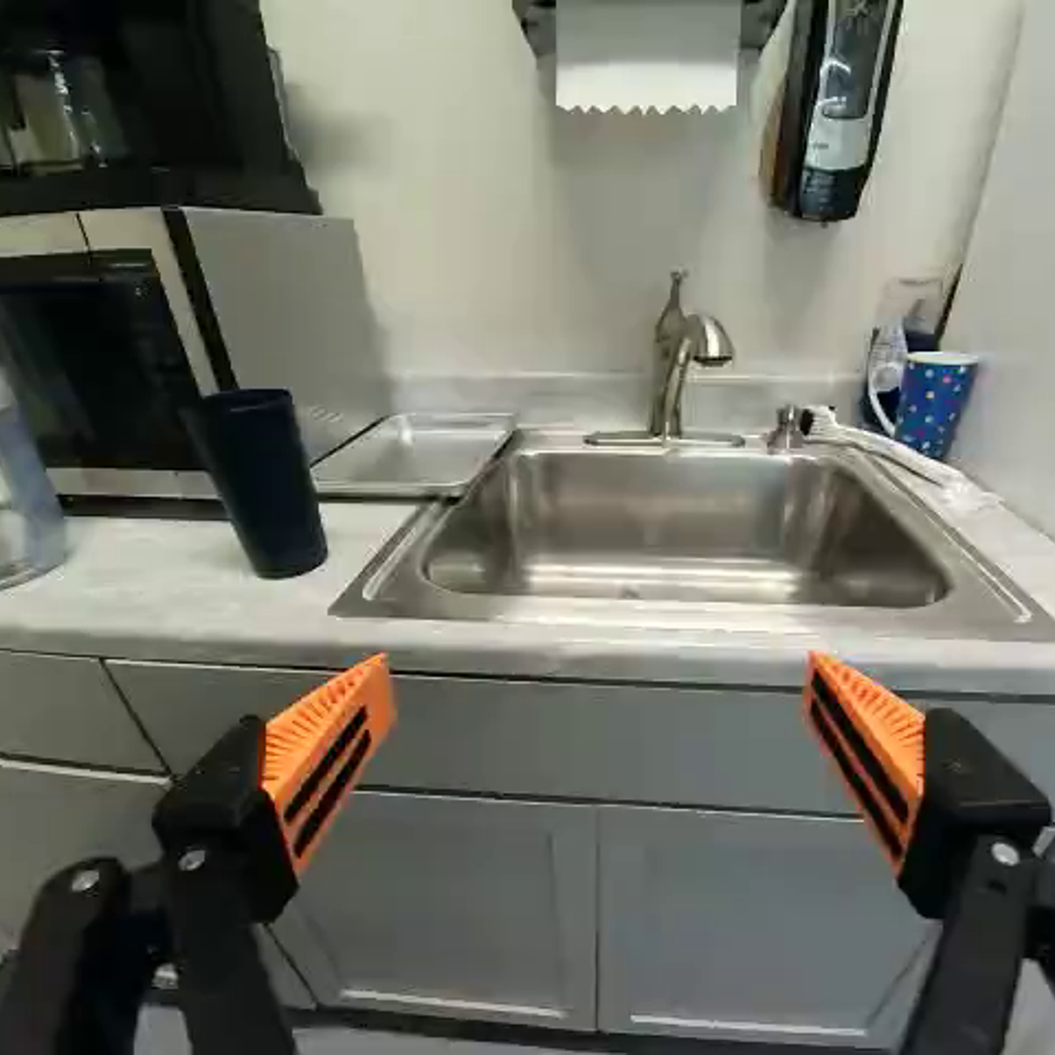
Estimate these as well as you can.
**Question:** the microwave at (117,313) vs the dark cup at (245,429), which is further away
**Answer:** microwave

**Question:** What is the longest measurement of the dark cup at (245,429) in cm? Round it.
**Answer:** 17

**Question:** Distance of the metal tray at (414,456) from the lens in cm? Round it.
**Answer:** 74

